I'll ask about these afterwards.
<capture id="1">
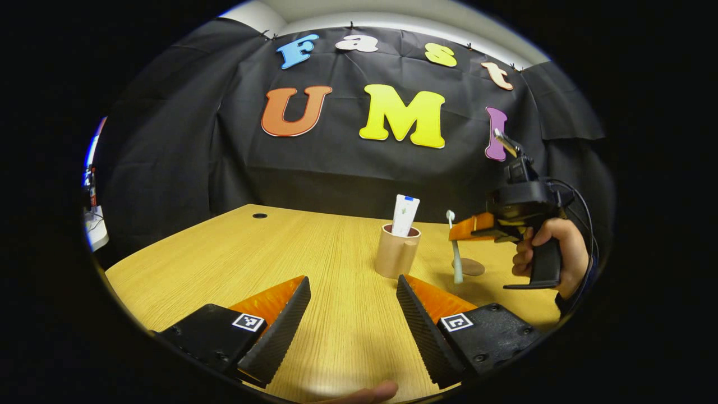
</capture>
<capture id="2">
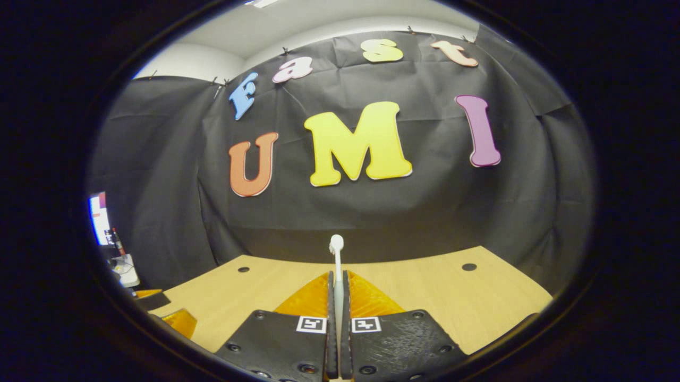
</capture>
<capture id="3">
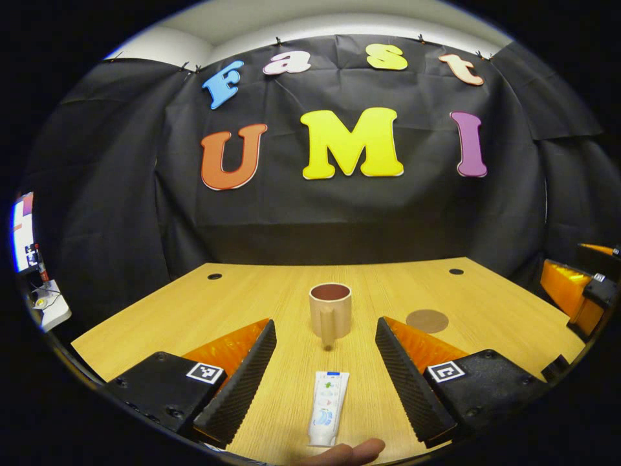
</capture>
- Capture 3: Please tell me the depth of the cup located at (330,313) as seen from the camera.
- 29.1 cm
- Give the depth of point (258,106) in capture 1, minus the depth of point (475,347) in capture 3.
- 37.1 cm
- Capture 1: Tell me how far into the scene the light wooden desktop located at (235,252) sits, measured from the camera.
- 30.5 cm
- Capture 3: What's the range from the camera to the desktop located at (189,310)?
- 42.4 cm
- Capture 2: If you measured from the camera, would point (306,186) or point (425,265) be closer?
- point (425,265)
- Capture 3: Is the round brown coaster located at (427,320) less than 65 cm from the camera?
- yes
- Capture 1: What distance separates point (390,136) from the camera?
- 62.7 cm
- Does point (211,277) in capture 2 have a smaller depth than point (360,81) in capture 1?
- yes
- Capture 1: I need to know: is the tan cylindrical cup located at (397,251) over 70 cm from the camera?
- no
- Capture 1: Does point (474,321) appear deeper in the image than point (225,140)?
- no
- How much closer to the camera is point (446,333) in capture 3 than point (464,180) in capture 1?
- 36.6 cm
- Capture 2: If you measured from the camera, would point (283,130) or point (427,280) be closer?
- point (427,280)
